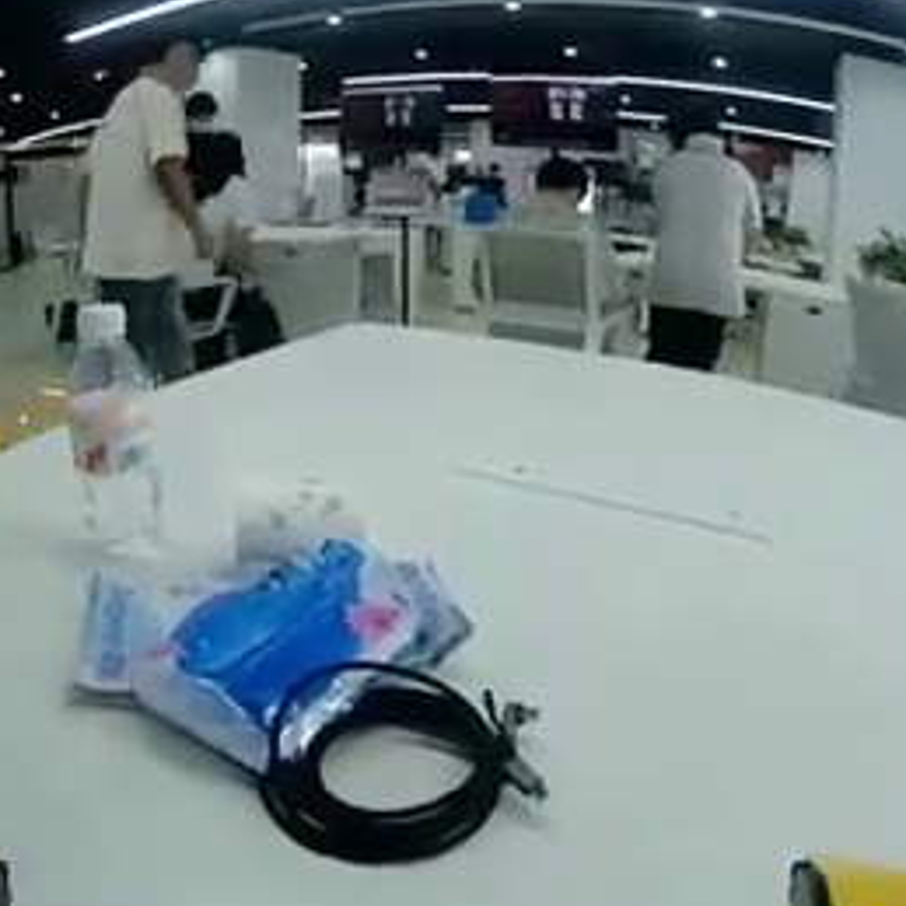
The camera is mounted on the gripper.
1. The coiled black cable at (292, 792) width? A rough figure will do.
11 cm
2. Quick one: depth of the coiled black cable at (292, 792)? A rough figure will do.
31 cm
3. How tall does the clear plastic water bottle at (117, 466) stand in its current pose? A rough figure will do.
17 cm
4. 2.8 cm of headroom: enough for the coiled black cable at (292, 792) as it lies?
Yes
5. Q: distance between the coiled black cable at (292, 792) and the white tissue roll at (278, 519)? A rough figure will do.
20 cm
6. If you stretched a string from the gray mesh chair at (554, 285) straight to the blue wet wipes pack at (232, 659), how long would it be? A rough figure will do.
248 cm
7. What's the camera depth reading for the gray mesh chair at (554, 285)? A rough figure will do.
251 cm
